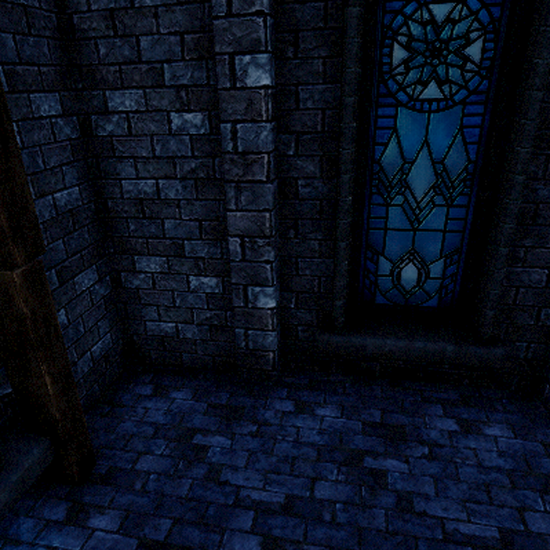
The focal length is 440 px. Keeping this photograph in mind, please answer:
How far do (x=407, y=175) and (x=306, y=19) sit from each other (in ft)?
5.01

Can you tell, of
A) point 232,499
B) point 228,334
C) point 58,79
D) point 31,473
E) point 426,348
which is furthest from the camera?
point 228,334

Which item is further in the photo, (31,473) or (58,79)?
(58,79)

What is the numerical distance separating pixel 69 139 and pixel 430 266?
349 centimetres

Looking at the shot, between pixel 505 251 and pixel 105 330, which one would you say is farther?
pixel 105 330

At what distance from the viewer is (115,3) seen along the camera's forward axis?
357cm

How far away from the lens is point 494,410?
4.17 metres

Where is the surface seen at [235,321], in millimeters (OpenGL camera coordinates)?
(-409, -484, -4421)

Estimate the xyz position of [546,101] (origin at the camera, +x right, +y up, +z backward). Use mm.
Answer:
(2033, 1292, -3468)

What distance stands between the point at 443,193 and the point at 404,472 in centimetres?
243

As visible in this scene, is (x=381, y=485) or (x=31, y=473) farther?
(x=381, y=485)

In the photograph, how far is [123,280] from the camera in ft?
15.0

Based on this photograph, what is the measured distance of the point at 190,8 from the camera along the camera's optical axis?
11.4 feet

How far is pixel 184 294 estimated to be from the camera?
4.49 metres

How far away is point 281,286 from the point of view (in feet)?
14.7

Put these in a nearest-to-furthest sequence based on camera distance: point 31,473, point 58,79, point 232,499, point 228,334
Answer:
point 31,473, point 232,499, point 58,79, point 228,334

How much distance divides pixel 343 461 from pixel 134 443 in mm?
1849

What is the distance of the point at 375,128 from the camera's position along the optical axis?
3981mm

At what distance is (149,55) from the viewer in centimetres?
367

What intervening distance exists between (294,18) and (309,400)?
3.34m

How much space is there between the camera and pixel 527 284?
4009 mm

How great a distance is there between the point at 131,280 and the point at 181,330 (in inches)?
28.8

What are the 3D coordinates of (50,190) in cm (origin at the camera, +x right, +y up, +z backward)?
(-183, 68, -358)
